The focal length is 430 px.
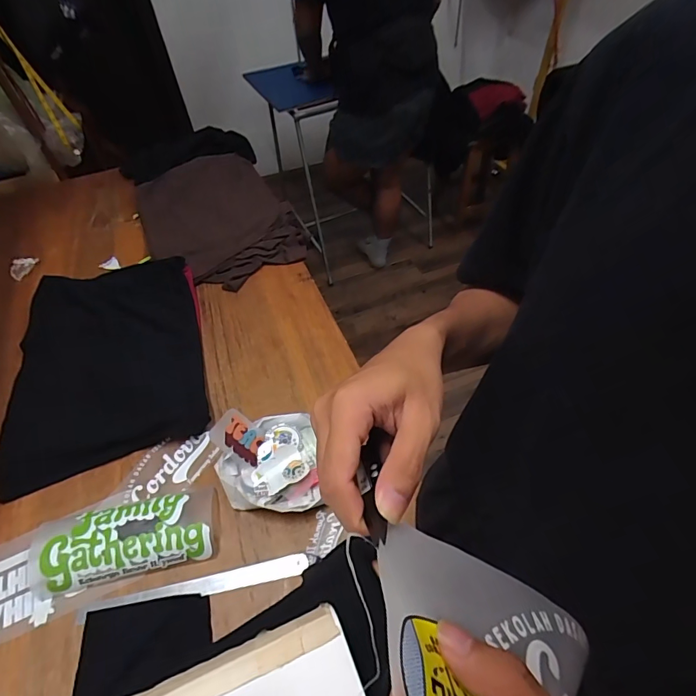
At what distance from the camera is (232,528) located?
2.207 ft

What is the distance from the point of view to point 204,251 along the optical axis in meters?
1.060

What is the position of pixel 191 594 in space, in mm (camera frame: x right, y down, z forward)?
(-227, 357, 617)

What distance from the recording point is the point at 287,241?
3.635ft

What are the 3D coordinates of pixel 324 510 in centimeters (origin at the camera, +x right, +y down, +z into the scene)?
(-3.8, 26.2, 68.7)

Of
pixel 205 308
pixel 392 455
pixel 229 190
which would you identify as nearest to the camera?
pixel 392 455

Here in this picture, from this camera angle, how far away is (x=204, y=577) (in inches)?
24.93

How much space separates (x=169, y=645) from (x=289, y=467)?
28.6cm

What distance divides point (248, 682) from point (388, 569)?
0.350 meters

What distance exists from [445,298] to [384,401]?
1.927 meters

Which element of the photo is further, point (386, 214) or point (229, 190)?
point (386, 214)

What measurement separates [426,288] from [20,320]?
5.363ft

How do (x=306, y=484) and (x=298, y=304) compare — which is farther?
(x=298, y=304)

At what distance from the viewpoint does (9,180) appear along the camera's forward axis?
129.1 cm

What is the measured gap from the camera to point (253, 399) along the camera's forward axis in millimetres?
824

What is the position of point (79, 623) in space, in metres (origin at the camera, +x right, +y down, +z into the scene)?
(-0.378, 0.388, 0.600)

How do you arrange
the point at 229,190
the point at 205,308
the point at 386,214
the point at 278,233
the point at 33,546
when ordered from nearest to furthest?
the point at 33,546, the point at 205,308, the point at 278,233, the point at 229,190, the point at 386,214

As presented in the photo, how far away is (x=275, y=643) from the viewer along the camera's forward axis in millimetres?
446

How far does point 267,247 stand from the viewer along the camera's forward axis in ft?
3.562

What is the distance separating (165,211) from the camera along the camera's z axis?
1.153 m

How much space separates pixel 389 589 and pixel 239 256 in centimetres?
98.2

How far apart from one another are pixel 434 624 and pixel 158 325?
917 mm
